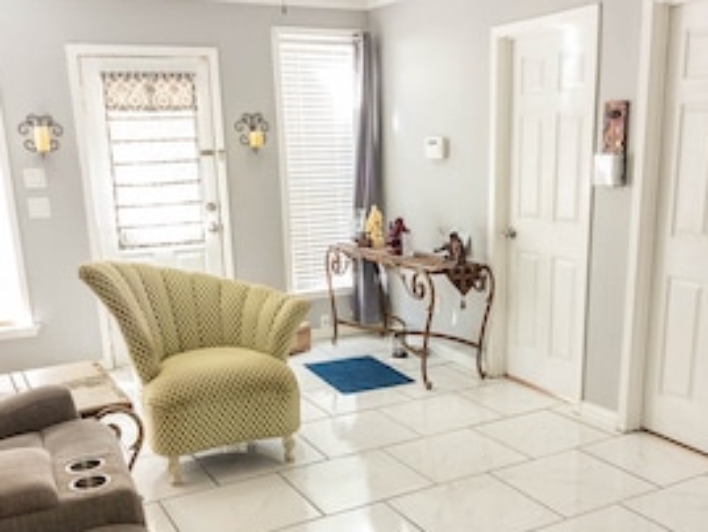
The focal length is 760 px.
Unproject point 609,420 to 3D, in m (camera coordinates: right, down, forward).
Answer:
(1.43, 0.86, 4.06)

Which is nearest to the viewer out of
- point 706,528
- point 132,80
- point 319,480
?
point 706,528

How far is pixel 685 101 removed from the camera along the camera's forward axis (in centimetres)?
362

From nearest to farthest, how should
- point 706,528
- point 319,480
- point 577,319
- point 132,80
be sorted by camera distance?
point 706,528
point 319,480
point 577,319
point 132,80

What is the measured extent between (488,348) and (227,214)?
7.10ft

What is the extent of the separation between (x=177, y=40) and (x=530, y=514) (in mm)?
4028

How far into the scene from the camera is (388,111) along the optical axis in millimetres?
6047

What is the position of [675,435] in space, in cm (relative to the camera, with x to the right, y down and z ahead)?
(168, 89, 378)

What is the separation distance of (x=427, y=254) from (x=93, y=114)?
2.42 m

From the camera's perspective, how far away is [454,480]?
3490 millimetres

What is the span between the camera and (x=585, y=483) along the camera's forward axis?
3384 millimetres

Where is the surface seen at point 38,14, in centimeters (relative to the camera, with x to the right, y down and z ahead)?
(-193, -152, 517)

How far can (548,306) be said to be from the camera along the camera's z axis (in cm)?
461

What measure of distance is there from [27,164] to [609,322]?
12.3 feet

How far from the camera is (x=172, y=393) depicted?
354cm

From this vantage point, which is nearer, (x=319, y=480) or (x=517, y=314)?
(x=319, y=480)

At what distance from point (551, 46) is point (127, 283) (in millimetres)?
2675

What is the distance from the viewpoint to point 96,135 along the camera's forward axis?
213 inches

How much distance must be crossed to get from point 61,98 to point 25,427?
292cm

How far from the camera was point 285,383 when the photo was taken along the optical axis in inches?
148

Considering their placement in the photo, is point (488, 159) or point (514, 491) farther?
point (488, 159)

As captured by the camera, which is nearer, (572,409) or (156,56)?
(572,409)

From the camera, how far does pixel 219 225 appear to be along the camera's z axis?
19.0 feet
